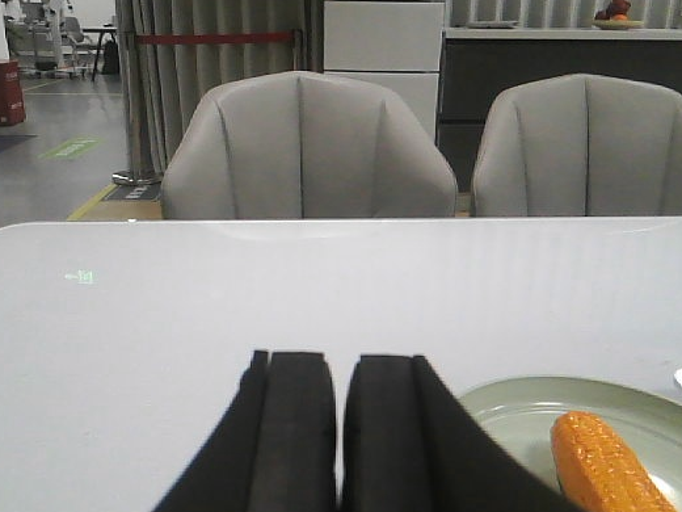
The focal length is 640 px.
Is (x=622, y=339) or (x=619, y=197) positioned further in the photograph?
(x=619, y=197)

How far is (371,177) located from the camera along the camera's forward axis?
3.684 feet

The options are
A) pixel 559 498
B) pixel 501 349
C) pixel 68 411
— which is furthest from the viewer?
pixel 501 349

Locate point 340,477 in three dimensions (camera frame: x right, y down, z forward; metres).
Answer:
(0.000, 0.095, 0.278)

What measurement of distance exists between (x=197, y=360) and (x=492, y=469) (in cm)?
46.7

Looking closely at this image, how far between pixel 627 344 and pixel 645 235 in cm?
32.1

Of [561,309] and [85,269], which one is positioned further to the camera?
[85,269]

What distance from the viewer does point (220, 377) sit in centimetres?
49.7

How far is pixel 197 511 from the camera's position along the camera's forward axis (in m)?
0.072

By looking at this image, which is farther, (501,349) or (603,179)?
(603,179)

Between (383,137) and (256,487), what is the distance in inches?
41.82

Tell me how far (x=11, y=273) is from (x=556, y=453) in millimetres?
574

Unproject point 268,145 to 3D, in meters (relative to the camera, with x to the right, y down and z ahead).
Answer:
(-0.127, -0.193, 1.116)

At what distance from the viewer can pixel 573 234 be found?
0.826 m

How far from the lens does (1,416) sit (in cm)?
44.8

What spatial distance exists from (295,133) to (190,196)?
234 mm

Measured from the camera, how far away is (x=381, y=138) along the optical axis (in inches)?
43.80

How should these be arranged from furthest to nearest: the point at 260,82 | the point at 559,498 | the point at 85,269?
the point at 260,82 > the point at 85,269 > the point at 559,498

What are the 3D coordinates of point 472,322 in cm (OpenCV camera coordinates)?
(12.1, 6.1, 58.9)

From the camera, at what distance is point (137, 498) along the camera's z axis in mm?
376

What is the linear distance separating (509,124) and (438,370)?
0.742 metres

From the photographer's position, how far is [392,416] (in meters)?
0.098

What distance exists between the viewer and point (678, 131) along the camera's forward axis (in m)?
1.134
